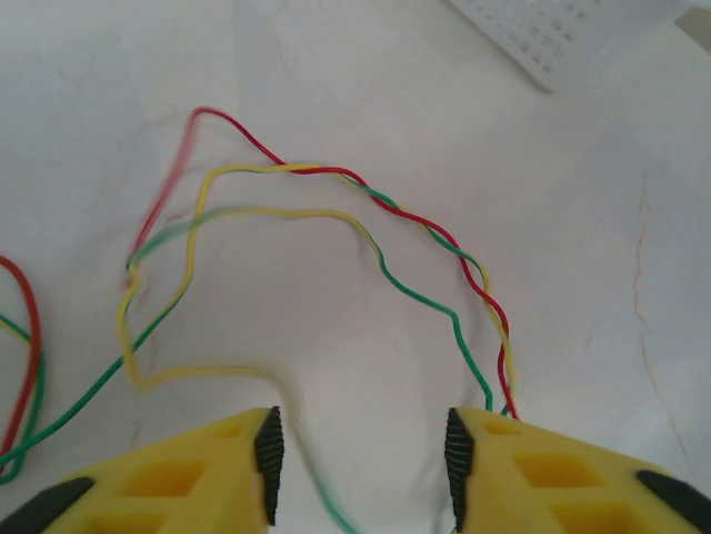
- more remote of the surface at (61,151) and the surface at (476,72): The surface at (476,72).
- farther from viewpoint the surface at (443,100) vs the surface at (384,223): The surface at (443,100).
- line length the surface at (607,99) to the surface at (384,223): 21.3 centimeters.
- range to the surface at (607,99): 31.8 centimeters.
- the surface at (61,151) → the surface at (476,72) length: 25.3 centimeters.
